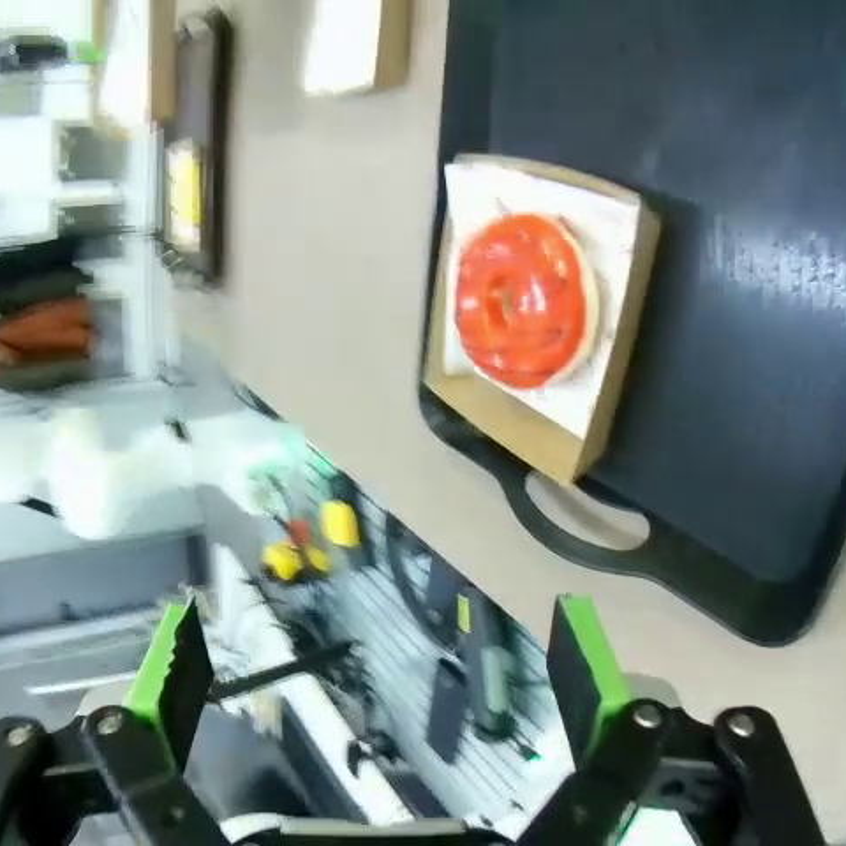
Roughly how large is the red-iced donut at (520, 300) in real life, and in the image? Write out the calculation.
Real span ≈ 9.3 cm
Edges: (522, 214), (522, 390)
Apparent span = 390 − 214 = 176 px
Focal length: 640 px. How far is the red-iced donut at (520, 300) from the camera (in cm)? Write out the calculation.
Depth = focal length × real span ÷ apparent span = 640 × 9.3 ÷ 176 = 33.8 cm
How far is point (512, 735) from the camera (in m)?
0.624
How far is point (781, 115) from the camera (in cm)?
20.2
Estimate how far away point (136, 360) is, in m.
4.297
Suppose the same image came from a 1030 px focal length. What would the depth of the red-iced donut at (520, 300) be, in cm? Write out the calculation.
Depth = focal length × real span ÷ apparent span = 1030 × 9.3 ÷ 176 = 54.4 cm
